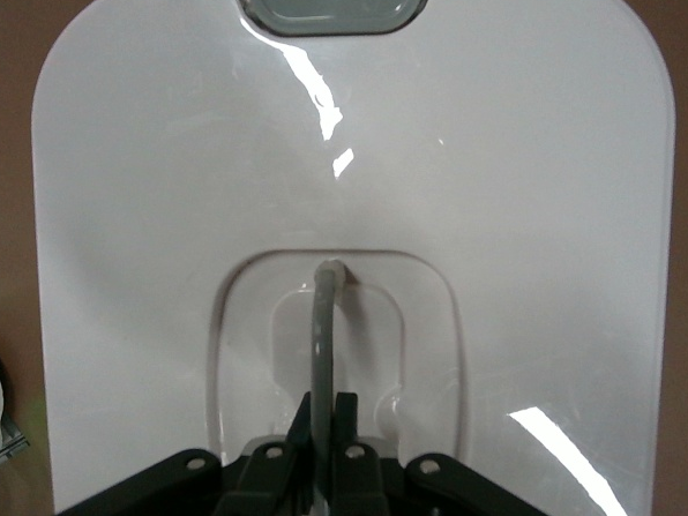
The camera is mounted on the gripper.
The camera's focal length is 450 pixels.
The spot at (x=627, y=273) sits 152 mm from the camera.
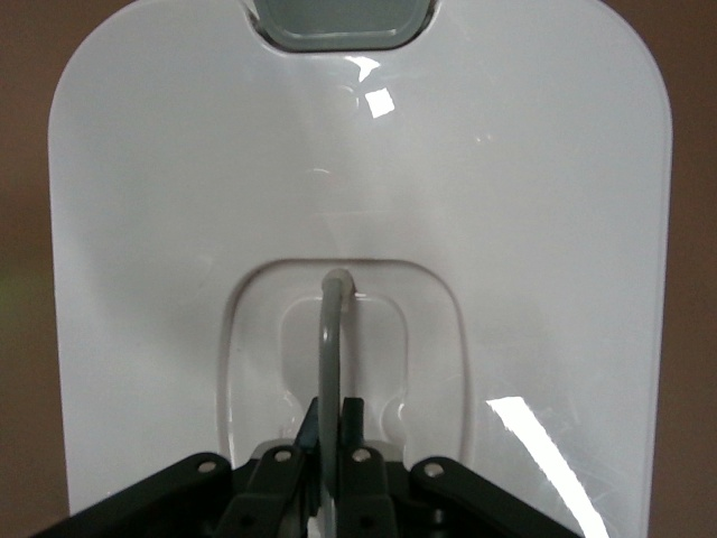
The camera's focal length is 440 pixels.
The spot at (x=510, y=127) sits 151 mm from the camera.
